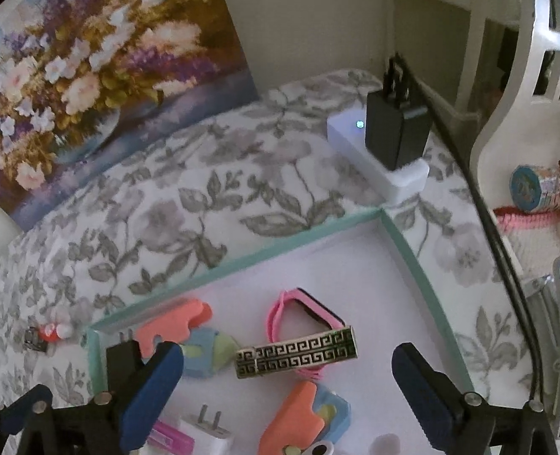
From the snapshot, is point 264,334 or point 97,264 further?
point 97,264

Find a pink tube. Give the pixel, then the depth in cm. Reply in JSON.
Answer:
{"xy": [171, 435], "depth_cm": 11.9}

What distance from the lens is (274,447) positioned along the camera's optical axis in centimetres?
12.0

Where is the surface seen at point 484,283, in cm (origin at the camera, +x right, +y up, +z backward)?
(17.5, -4.0, -16.8)

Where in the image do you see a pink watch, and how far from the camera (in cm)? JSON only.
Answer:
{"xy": [277, 313], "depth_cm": 17.4}

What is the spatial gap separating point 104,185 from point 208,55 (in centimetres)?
25.2

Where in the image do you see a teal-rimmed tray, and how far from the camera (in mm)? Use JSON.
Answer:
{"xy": [239, 262], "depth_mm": 192}

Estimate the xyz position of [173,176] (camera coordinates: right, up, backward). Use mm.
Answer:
(-133, 68, -304)

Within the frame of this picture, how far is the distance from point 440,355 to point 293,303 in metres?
0.120

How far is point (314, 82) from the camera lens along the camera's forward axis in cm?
36.3

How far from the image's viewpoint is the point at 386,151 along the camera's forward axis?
0.646ft

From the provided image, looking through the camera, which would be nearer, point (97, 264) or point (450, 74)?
point (97, 264)

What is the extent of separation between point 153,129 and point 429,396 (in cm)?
43.4

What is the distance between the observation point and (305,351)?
14.1 cm

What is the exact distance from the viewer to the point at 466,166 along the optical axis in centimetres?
11.5

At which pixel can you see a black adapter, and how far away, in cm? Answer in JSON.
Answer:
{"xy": [390, 140], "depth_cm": 18.3}

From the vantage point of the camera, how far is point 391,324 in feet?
0.545

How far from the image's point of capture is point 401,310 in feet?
0.557

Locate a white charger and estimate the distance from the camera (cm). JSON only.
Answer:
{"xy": [205, 448], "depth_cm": 12.0}

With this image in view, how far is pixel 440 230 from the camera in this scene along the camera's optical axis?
201 mm

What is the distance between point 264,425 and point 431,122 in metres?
0.264

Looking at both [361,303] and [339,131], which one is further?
[339,131]
